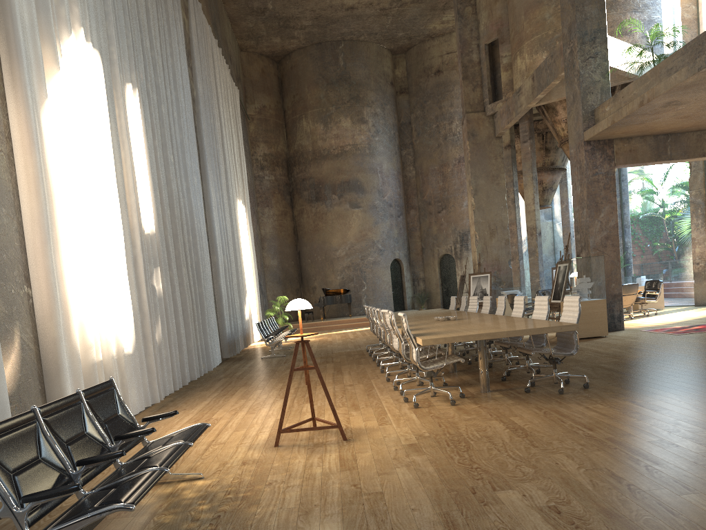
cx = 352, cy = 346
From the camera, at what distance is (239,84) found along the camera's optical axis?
23.3m

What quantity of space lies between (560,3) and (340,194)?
44.7 ft

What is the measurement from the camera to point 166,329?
8837mm

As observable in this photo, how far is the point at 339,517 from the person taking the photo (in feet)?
11.5

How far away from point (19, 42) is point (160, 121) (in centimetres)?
474

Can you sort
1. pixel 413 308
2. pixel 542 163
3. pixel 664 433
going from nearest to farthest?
1. pixel 664 433
2. pixel 542 163
3. pixel 413 308

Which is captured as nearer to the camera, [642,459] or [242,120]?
[642,459]

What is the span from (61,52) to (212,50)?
441 inches

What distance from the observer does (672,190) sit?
34.8 m

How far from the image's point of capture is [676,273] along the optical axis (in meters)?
34.2

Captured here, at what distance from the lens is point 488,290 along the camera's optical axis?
17.5 metres

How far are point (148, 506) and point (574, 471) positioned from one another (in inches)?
111

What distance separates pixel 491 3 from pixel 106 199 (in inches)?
609

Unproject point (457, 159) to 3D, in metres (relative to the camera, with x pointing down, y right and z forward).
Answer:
(-7.85, 4.39, 25.44)

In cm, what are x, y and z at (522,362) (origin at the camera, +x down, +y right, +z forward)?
(24, 257, 918)

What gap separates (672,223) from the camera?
34.3 metres

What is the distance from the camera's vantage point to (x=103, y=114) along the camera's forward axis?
7.20 m

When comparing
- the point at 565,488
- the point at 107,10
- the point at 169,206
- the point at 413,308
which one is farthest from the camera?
the point at 413,308

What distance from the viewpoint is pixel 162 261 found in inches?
354

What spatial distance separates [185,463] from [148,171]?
5.38m

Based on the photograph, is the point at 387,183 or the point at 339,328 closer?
the point at 339,328

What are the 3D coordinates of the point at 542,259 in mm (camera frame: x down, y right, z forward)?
(-2659, 5778, 18499)

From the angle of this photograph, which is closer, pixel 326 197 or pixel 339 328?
pixel 339 328
